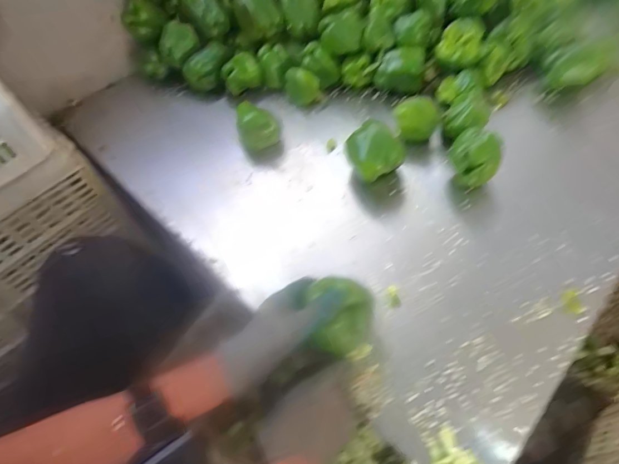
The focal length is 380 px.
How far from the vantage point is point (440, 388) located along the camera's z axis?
0.488 m

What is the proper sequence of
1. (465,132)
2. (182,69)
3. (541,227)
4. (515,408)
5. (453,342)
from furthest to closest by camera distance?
(182,69) → (465,132) → (541,227) → (453,342) → (515,408)

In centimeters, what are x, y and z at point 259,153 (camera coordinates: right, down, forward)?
(-10.0, -16.0, 78.8)

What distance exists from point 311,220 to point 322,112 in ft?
0.916

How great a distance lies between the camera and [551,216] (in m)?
0.619

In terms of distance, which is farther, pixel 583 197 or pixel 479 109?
pixel 479 109

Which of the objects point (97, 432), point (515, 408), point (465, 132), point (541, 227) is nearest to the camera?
point (97, 432)

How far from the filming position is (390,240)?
2.074 feet

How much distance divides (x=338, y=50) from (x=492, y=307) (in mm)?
624

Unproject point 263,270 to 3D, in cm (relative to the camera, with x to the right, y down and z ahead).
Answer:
(-7.6, 6.5, 65.0)

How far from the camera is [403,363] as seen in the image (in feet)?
1.696

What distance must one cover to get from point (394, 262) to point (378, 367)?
0.170 m

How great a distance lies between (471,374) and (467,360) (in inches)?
0.70

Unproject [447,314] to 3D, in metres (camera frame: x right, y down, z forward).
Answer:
(0.204, 0.121, 0.546)

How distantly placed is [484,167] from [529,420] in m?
0.387

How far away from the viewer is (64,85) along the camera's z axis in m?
0.960

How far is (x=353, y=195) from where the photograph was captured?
701mm

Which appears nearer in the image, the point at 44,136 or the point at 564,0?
the point at 44,136

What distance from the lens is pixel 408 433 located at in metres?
0.467

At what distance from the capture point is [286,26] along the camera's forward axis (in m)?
0.903

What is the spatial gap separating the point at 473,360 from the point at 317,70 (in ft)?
2.172

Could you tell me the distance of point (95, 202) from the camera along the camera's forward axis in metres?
0.786

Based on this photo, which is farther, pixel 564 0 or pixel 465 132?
pixel 564 0
